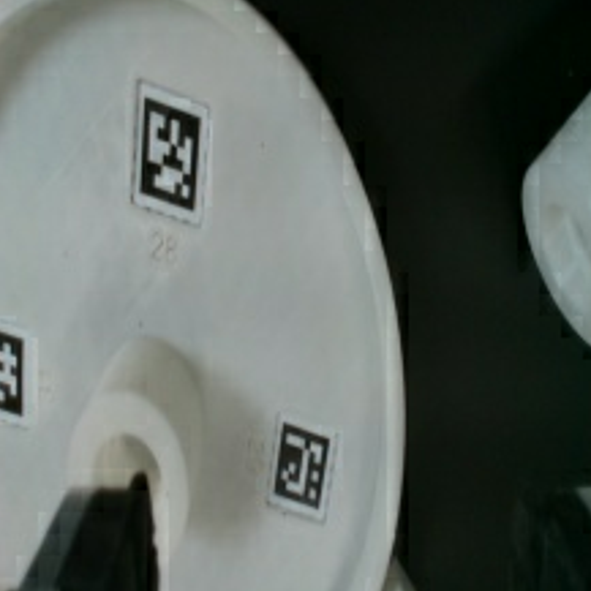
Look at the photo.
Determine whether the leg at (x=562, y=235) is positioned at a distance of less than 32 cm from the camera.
yep
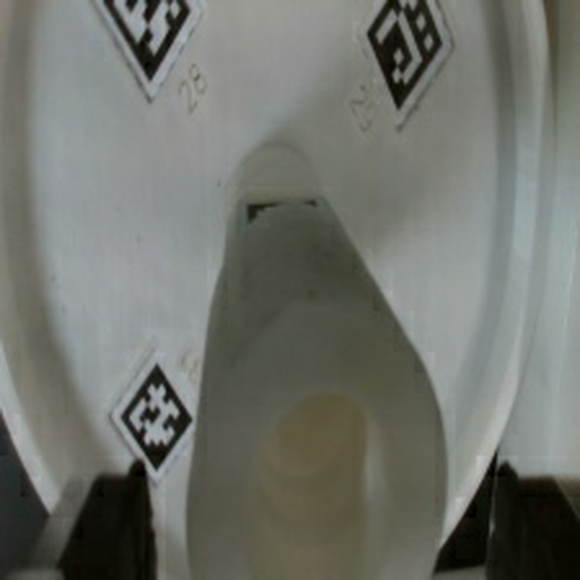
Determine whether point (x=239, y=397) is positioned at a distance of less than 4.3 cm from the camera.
nope
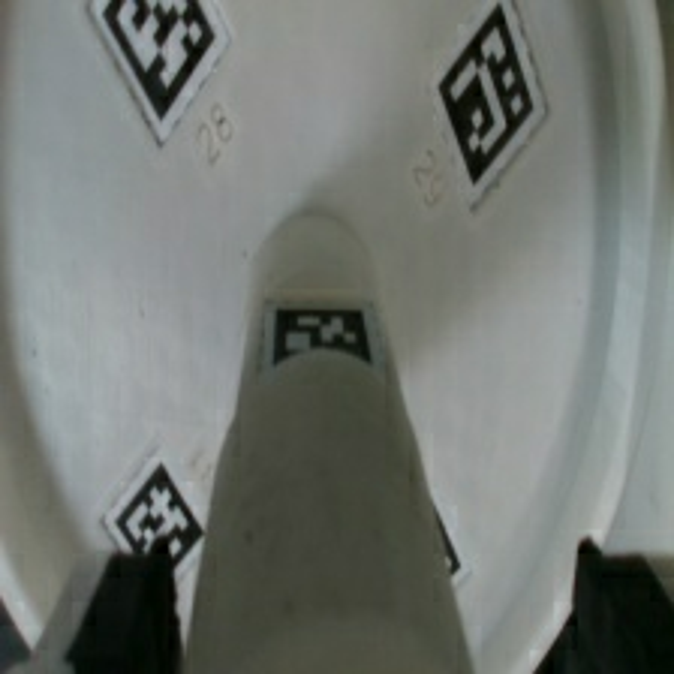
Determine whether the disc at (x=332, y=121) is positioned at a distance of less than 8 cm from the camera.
nope
